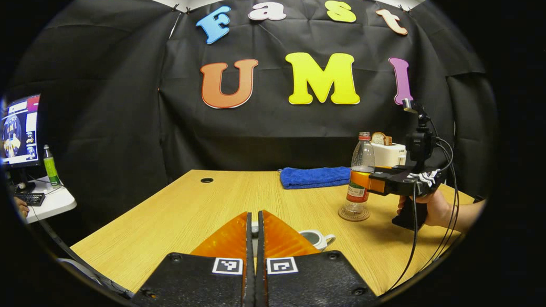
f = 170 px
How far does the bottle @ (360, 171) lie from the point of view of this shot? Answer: About 0.345 meters.
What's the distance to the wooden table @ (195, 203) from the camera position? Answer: About 0.444 meters.
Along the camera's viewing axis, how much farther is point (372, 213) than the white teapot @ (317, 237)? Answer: About 0.145 meters.
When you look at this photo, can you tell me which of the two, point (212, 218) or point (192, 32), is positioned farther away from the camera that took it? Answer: Point (192, 32).
